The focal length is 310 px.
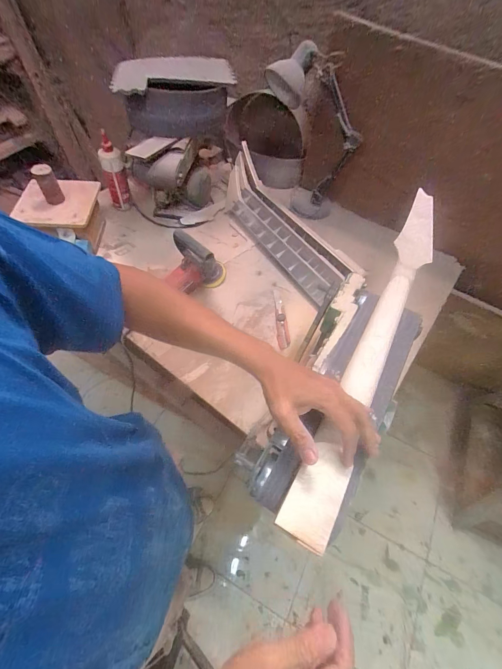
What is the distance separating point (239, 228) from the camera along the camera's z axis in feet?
3.34

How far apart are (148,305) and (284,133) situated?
97.8cm

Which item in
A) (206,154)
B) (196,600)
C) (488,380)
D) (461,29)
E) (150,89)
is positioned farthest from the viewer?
(488,380)

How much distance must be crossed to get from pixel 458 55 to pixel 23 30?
1700mm

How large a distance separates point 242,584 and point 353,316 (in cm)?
107.8

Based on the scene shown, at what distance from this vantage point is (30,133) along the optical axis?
1576 mm

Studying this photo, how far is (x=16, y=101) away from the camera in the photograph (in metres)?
1.50

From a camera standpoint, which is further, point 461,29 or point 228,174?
point 228,174

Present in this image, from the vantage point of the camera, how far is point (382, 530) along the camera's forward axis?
3.943 feet

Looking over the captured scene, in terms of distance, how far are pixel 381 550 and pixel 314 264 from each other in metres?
1.11

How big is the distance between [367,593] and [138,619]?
1098mm

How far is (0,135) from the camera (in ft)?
5.07

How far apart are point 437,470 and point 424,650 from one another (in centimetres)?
60.1

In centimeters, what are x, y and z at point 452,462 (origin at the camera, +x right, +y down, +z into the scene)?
(89.5, 56.9, 136.1)

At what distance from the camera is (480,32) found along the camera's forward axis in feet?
2.69

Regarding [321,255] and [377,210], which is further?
[377,210]

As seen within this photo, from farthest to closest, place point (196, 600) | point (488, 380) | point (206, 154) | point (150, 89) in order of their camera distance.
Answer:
point (488, 380) > point (206, 154) > point (196, 600) > point (150, 89)

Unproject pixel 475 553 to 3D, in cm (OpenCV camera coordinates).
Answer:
(85.0, 83.3, 116.4)

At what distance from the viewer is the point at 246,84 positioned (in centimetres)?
102.3

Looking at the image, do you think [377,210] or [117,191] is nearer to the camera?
[117,191]

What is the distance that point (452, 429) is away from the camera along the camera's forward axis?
4.765ft

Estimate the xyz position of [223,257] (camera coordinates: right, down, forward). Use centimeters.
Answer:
(-8.8, -24.3, 97.2)

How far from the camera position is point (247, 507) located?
1.20 metres
